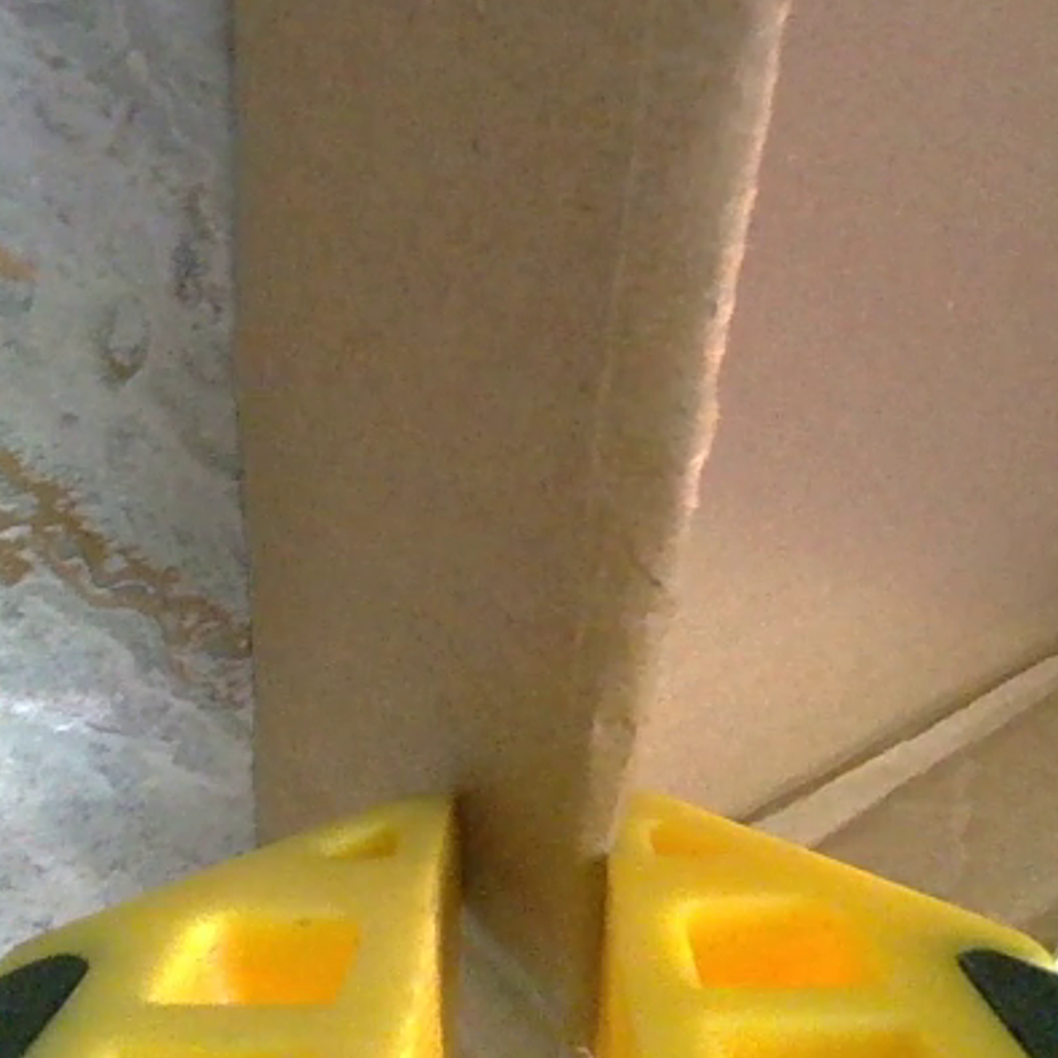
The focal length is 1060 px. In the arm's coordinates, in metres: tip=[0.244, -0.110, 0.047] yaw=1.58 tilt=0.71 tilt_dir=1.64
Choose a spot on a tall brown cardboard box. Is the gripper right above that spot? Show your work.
Tall brown cardboard box: at (866, 586)
Going straight down, the gripper lands at: (287, 656)
Gap right in the image ≈ 0.100 m
Gap up in the image ≈ -0.022 m (measured in the arm's xy plane; from this camera angle, the point appears above the landing spot)
Image right, in the arm's axes = (cos(yaw), sin(yaw)) = (cos(1.58), sin(1.58)) = (-0.009, 1.000)
Image up, in the arm's axes = (-sin(yaw), cos(yaw)) = (-1.000, -0.009)
Move = gap right × image right + gap up × image up = 0.100 × (-0.009, 1.000) + (-0.022) × (-1.000, -0.009) = (0.021, 0.100) m
Target = tip + move = (0.244, -0.110) + (0.021, 0.100) = (0.265, -0.010) m
Distance to move = √(0.021² + 0.100²) = 0.102 m
Lined up (within 0.02 m)? 0.102 ≥ 0.02, so no
